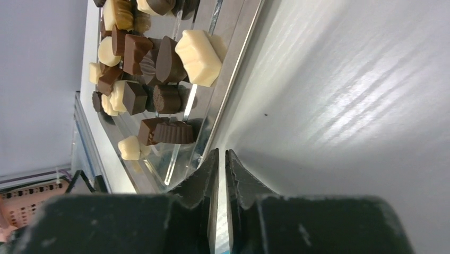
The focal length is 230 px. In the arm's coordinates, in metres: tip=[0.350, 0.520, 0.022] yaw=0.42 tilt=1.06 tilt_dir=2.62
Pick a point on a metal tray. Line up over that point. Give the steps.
Metal tray: at (225, 18)
Going straight down, the gripper lands at: (230, 151)
Offset right in the picture ≈ 0.000 m
Offset up in the picture ≈ 0.085 m
Picture right, in the arm's axes = (cos(yaw), sin(yaw)) = (cos(0.42), sin(0.42)) = (0.913, 0.408)
Picture up, in the arm's axes = (-sin(yaw), cos(yaw)) = (-0.408, 0.913)
Move = offset right · picture right + offset up · picture up = 0.000 · (0.913, 0.408) + 0.085 · (-0.408, 0.913) = (-0.035, 0.078) m
Target = tip + move = (0.350, 0.520) + (-0.035, 0.078) = (0.315, 0.598) m
Distance to move = √((-0.035)² + 0.078²) = 0.085 m
Lined up to begin with (within 0.02 m)? 0.085 ≥ 0.02, so no
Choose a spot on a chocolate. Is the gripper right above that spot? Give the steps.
Chocolate: at (171, 72)
Going straight down, the gripper lands at: (230, 151)
Offset right in the picture ≈ -0.040 m
Offset up in the picture ≈ 0.054 m
Picture right, in the arm's axes = (cos(yaw), sin(yaw)) = (cos(0.42), sin(0.42)) = (0.913, 0.408)
Picture up, in the arm's axes = (-sin(yaw), cos(yaw)) = (-0.408, 0.913)
Move = offset right · picture right + offset up · picture up = -0.040 · (0.913, 0.408) + 0.054 · (-0.408, 0.913) = (-0.059, 0.033) m
Target = tip + move = (0.350, 0.520) + (-0.059, 0.033) = (0.291, 0.553) m
Distance to move = √((-0.059)² + 0.033²) = 0.068 m
Lined up (within 0.02 m)? 0.068 ≥ 0.02, so no
